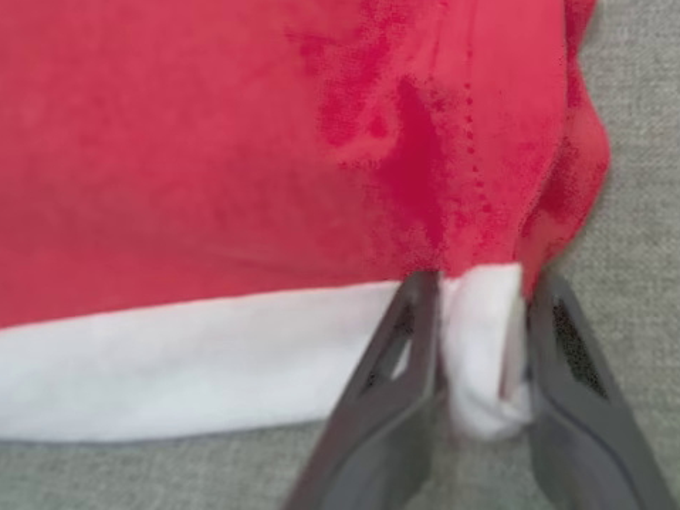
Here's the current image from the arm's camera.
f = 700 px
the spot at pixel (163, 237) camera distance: 0.108 m.
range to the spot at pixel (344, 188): 0.100 m.
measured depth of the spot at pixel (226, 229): 0.105 m.
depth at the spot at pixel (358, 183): 0.100 m.
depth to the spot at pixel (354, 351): 0.098 m.
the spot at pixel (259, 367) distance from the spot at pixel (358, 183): 0.029 m.
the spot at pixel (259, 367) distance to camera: 0.103 m.
